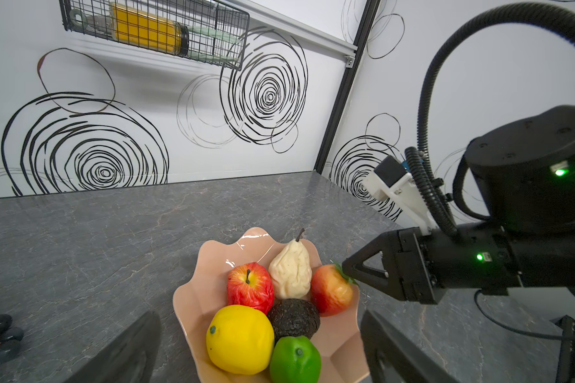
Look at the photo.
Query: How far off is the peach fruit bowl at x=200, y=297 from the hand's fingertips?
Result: About 227 mm
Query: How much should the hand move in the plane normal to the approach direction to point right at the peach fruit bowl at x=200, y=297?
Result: Left 81 mm / down 156 mm
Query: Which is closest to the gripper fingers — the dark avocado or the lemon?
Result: The lemon
